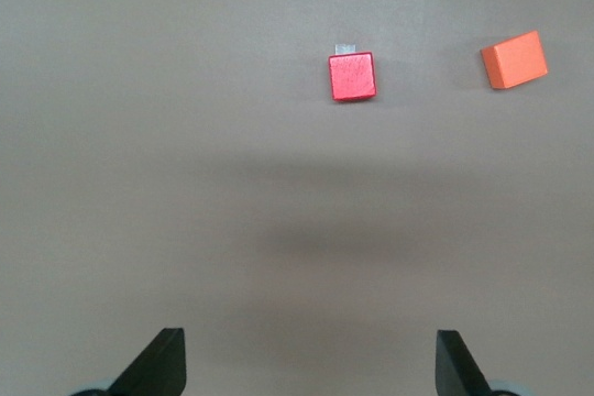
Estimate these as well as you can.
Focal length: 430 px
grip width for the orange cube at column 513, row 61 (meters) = 0.064
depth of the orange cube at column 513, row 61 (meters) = 0.467
